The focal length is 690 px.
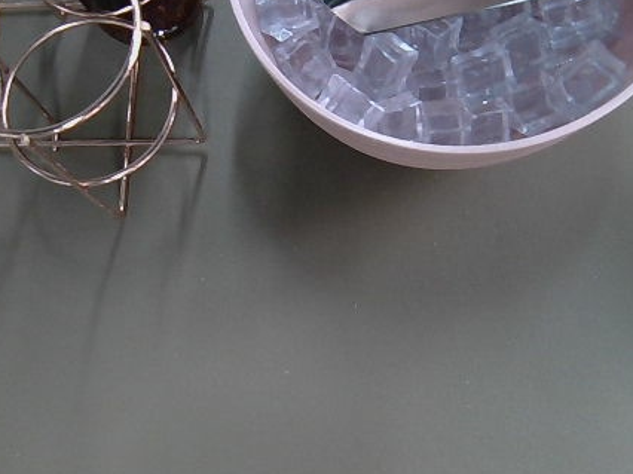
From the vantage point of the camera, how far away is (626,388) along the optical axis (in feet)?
1.128

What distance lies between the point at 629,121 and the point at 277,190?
0.193 meters

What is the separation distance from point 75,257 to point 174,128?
0.092 metres

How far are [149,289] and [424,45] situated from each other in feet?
0.619

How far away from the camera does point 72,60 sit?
15.98 inches

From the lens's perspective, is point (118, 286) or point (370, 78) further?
point (118, 286)

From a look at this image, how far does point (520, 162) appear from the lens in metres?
0.376

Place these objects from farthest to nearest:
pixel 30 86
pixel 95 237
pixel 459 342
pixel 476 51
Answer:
1. pixel 30 86
2. pixel 95 237
3. pixel 459 342
4. pixel 476 51

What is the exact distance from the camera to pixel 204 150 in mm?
387

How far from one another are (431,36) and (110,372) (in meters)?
0.235

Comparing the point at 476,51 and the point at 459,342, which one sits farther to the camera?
the point at 459,342

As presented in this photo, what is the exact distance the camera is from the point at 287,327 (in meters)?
0.360

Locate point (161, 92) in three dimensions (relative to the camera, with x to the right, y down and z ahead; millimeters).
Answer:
(-90, -83, 398)

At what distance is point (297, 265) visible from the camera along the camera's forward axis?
368 mm

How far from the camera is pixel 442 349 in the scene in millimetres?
353

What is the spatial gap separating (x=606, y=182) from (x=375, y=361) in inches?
6.13

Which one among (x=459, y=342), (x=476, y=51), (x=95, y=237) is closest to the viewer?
(x=476, y=51)

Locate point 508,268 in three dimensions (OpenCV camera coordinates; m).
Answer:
(0.100, 0.016, 0.362)

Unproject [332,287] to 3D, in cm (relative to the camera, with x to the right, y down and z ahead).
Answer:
(0.8, 2.7, 36.4)

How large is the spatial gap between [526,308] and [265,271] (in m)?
0.137

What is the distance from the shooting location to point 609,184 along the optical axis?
370 millimetres

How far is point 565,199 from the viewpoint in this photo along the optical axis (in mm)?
369
